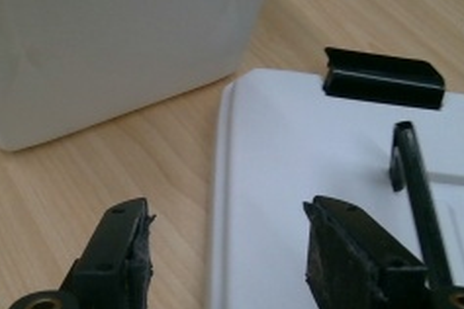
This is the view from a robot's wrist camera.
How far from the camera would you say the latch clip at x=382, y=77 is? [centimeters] About 23.3 centimeters
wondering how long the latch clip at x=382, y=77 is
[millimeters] About 67 millimeters
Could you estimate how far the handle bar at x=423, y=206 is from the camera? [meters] About 0.187 meters
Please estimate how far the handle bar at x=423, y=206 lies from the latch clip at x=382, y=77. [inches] About 3.3 inches
